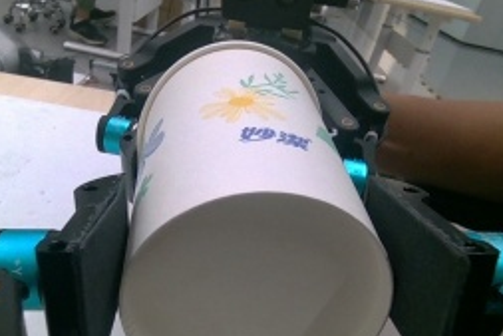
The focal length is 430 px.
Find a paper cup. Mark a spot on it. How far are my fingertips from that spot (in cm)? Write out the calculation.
Where the fingertips would meet: at (243, 230), depth ≈ 11.4 cm
Paper cup: at (255, 297), depth ≈ 8.4 cm
Forward = object depth - fingertip depth = 8.4 - 11.4 = -3.0 cm
Right of the fingertips ≈ 0.0 cm
Down from the fingertips ≈ 1.1 cm
Total distance = sqrt(forward^2 + right^2 + down^2) = sqrt((-3.0)^2 + 0.0^2 + 1.1^2) = 3.2 cm
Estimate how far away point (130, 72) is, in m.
0.20
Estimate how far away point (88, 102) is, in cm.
51.7
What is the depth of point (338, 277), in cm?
8.3
